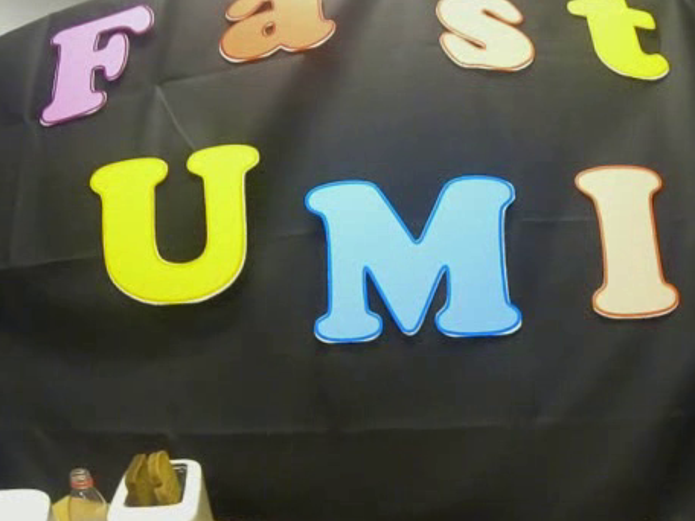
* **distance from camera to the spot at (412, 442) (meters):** 0.769
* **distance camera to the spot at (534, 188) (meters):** 0.811
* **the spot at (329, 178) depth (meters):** 0.844
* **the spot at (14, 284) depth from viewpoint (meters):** 0.859
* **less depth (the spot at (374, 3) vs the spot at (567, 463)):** spot at (567, 463)
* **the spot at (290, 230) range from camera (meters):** 0.838
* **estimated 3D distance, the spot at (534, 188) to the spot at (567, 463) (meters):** 0.545
